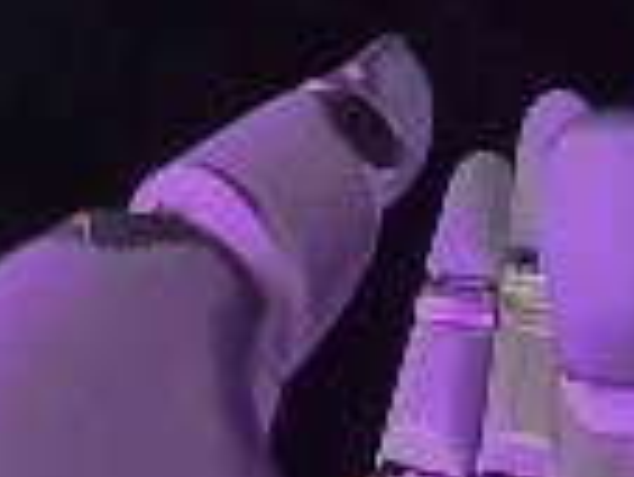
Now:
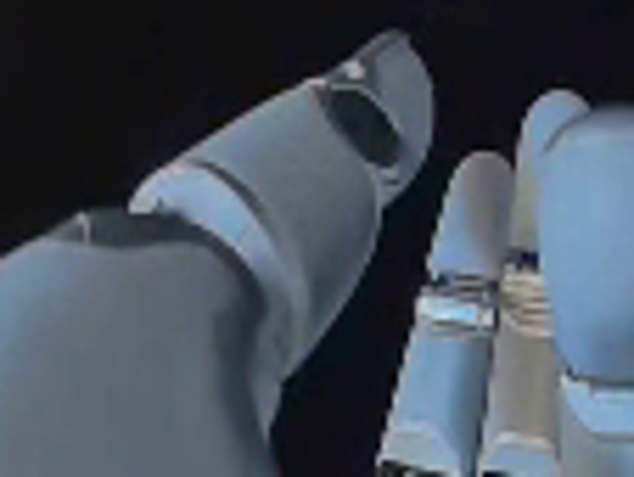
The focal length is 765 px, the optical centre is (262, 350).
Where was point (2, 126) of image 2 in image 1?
[29, 52]
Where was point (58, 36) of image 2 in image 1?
out of view
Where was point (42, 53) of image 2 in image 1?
out of view
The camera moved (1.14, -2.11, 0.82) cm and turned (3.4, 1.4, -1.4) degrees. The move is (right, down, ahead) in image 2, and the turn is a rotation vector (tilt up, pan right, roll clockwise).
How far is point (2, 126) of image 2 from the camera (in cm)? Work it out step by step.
In image 1: (29, 52)
Lens distortion: too large to triangulate
Depth by eye ≈ 66.0 cm
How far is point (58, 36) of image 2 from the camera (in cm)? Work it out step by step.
In image 1: out of view, so can't triangulate
Depth by eye ≈ 67.0 cm
